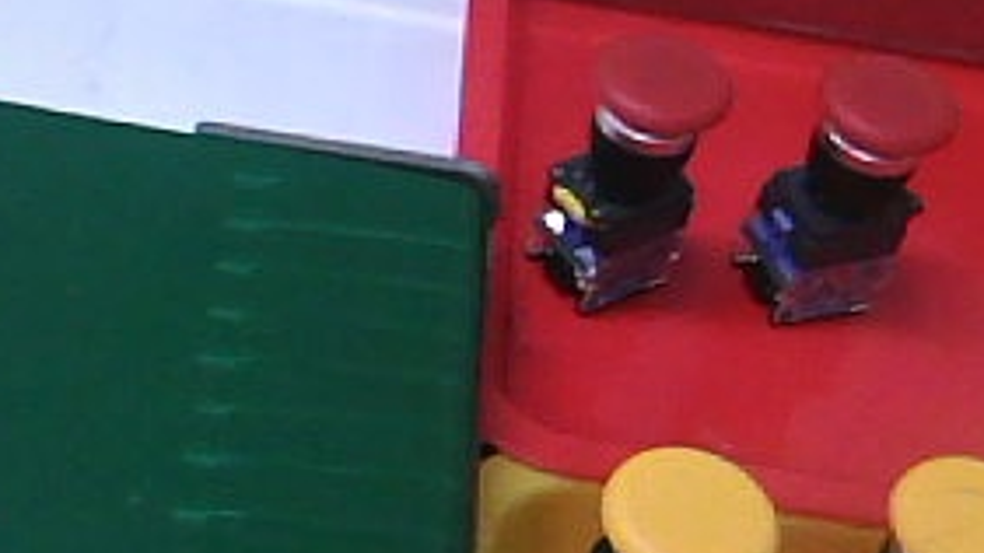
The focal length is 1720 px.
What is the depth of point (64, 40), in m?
0.563
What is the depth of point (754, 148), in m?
0.558
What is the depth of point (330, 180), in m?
0.429
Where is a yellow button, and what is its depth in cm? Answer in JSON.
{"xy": [691, 530], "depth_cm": 36.1}
